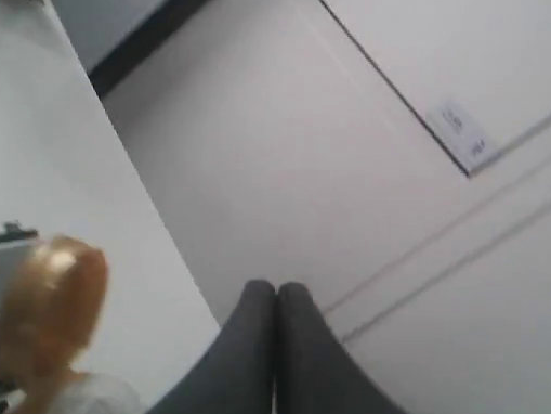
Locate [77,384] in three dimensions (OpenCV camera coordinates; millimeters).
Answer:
(-55, 49, 151)

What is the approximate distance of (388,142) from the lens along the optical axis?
3.595ft

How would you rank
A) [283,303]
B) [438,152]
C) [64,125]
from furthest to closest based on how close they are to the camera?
[438,152] > [64,125] > [283,303]

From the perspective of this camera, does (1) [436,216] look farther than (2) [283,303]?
Yes

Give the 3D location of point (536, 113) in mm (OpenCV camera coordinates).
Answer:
(481, -173, 985)

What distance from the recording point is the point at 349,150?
1.126m

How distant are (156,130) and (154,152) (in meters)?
0.056

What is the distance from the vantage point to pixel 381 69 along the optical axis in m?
1.125

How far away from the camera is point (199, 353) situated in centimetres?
64.4

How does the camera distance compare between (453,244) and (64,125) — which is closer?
(64,125)

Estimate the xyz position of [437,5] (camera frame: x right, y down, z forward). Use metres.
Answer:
(0.336, -0.416, 1.094)

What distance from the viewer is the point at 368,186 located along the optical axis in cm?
109.5

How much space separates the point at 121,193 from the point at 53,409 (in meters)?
0.623

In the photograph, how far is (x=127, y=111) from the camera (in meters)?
1.383

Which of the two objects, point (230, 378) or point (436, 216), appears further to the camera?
point (436, 216)

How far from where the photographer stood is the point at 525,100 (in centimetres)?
99.6

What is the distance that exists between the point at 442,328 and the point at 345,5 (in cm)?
71.2

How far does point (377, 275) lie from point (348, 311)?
92 millimetres

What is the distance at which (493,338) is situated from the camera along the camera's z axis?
0.946 meters

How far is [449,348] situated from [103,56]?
1024 mm

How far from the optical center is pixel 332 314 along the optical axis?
1.083 metres

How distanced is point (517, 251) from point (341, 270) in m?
0.328

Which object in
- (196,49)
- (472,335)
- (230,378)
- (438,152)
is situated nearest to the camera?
(230,378)
